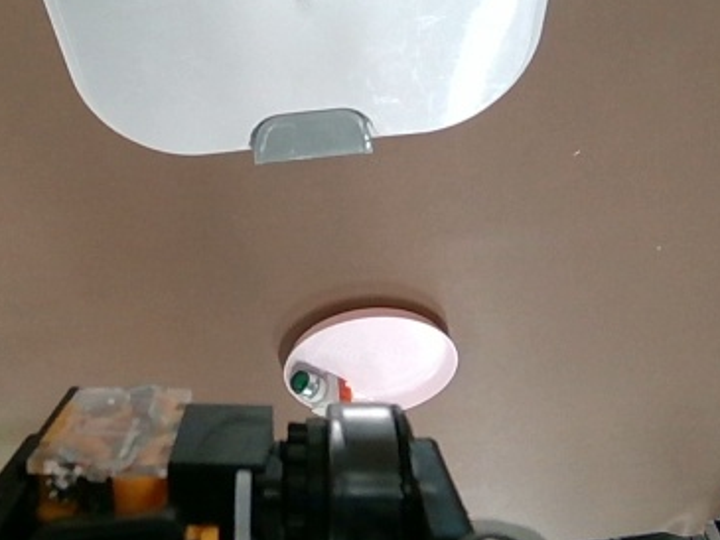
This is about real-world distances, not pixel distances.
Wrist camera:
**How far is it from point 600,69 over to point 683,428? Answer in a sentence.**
Between point 600,69 and point 683,428, the distance is 62.9 cm.

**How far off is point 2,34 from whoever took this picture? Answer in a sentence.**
The camera is separated from point 2,34 by 49.9 cm.

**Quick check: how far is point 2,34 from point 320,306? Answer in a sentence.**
Point 2,34 and point 320,306 sit about 39.7 cm from each other.

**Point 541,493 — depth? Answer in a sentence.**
In camera coordinates, point 541,493 has a depth of 116.2 cm.

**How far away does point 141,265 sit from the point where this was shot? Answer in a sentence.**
From the lens, point 141,265 is about 69.5 cm away.

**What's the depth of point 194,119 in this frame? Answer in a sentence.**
Point 194,119 appears at a camera distance of 39.0 cm.

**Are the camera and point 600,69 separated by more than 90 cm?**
No.

